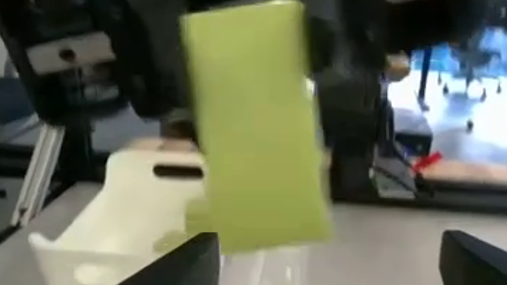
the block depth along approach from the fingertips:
1.6 centimetres
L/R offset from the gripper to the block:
2.1 centimetres to the left
